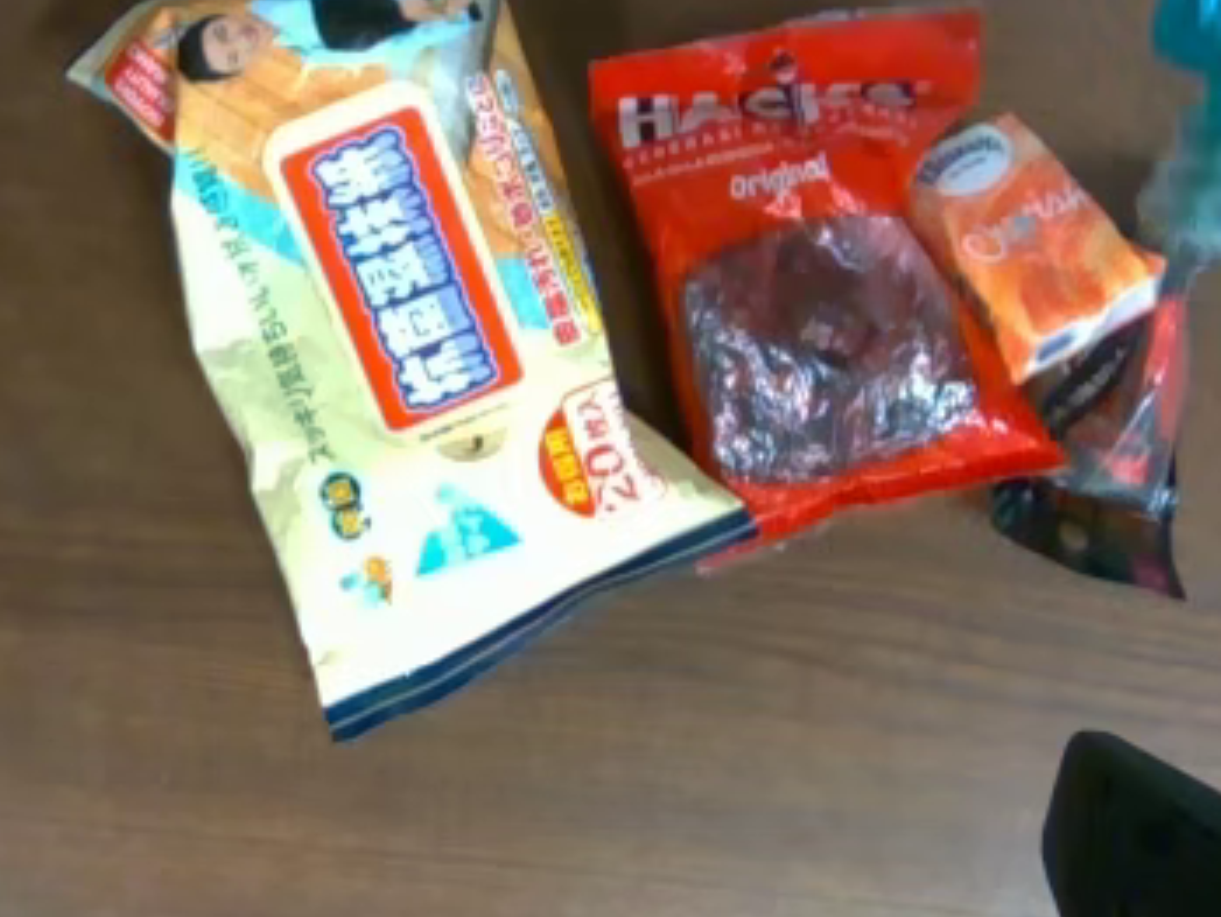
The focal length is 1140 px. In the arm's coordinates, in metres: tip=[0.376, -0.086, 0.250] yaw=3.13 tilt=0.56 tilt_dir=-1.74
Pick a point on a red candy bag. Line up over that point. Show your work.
Red candy bag: pixel (771, 124)
Spot straight below the gripper: (414, 593)
Offset right in the picture ≈ 0.102 m
Offset up in the picture ≈ 0.137 m
Picture right, in the arm's axes = (cos(yaw), sin(yaw)) = (cos(3.13), sin(3.13)) = (-1.000, 0.012)
Picture up, in the arm's axes = (-sin(yaw), cos(yaw)) = (-0.012, -1.000)
Move = offset right × picture right + offset up × picture up = 0.102 × (-1.000, 0.012) + 0.137 × (-0.012, -1.000) = (-0.104, -0.136) m
Target = tip + move = (0.376, -0.086) + (-0.104, -0.136) = (0.272, -0.222) m
Length of the move = √((-0.104)² + (-0.136)²) = 0.171 m
Lined up to begin with (within 0.02 m)? 0.171 ≥ 0.02, so no
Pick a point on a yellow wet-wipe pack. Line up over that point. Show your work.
Yellow wet-wipe pack: pixel (470, 491)
Spot straight below the gripper: (414, 593)
Offset right in the picture ≈ 0.016 m
Offset up in the picture ≈ 0.029 m
Picture right, in the arm's axes = (cos(yaw), sin(yaw)) = (cos(3.13), sin(3.13)) = (-1.000, 0.012)
Picture up, in the arm's axes = (-sin(yaw), cos(yaw)) = (-0.012, -1.000)
Move = offset right × picture right + offset up × picture up = 0.016 × (-1.000, 0.012) + 0.029 × (-0.012, -1.000) = (-0.016, -0.029) m
Target = tip + move = (0.376, -0.086) + (-0.016, -0.029) = (0.360, -0.115) m
Length of the move = √((-0.016)² + (-0.029)²) = 0.033 m
Lined up to begin with (within 0.02 m)? 0.033 ≥ 0.02, so no
